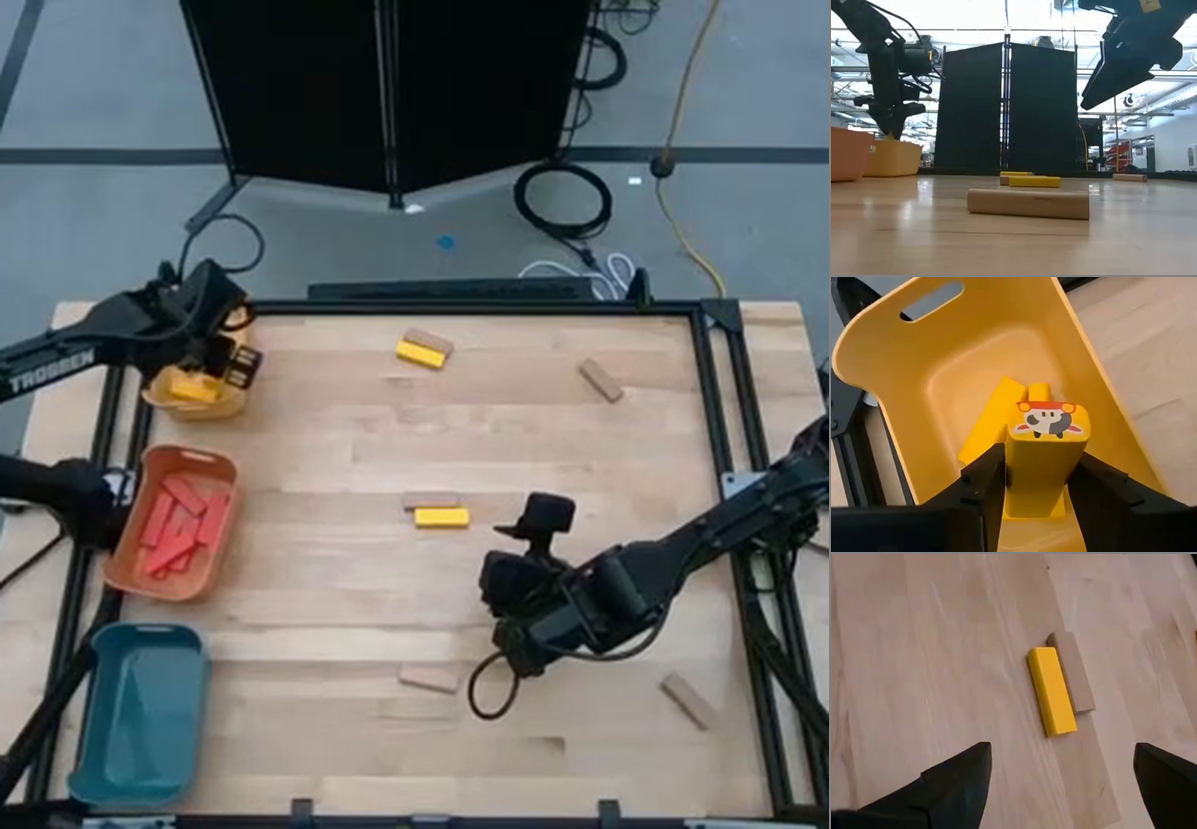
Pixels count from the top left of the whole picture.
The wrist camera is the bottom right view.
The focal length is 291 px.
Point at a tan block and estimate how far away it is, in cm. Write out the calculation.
Pixel: (1072, 672)
Endpoints: (1056, 630), (1090, 710)
Size in pixels = √((1090 − 1056)² + (710 − 630)²) = 87 px
Real size ≈ 7.8 cm
Distance from the camera = focal length × real size ÷ size in pixels = 291 × 7.8 ÷ 87 = 26.1 cm
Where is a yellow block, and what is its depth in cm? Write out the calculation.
Pixel: (1051, 690)
Endpoints: (1041, 646), (1062, 734)
Size in pixels = √((1062 − 1041)² + (734 − 646)²) = 90 px
Real size ≈ 7.5 cm
Distance from the camera = focal length × real size ÷ size in pixels = 291 × 7.5 ÷ 90 = 24.2 cm
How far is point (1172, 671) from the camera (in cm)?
34.6
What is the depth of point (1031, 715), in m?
0.24
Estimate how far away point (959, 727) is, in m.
0.21
